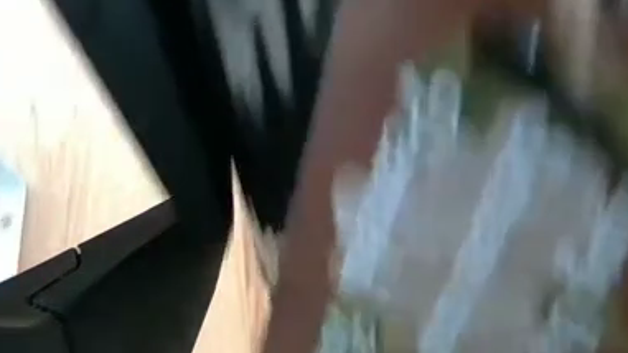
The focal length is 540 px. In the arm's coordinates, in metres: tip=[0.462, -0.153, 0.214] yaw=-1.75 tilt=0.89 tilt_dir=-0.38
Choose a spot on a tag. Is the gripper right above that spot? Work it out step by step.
Tag: at (492, 178)
Where the gripper would land: (412, 194)
Error right in the image ≈ -0.007 m (measured parallel to the ground, though from here the point appears right of the landing spot)
Error up in the image ≈ -0.016 m (measured parallel to the ground, though from here the point appears above the landing spot)
Image right, in the arm's axes = (cos(yaw), sin(yaw)) = (cos(-1.75), sin(-1.75)) = (-0.178, -0.984)
Image up, in the arm's axes = (-sin(yaw), cos(yaw)) = (0.984, -0.178)
Move = error right × image right + error up × image up = -0.007 × (-0.178, -0.984) + (-0.016) × (0.984, -0.178) = (-0.014, 0.010) m
New position = tip + move = (0.462, -0.153) + (-0.014, 0.010) = (0.448, -0.143) m
Length of the move = √((-0.014)² + 0.010²) = 0.017 m
Lined up (within 0.02 m)? 0.017 < 0.02, so yes
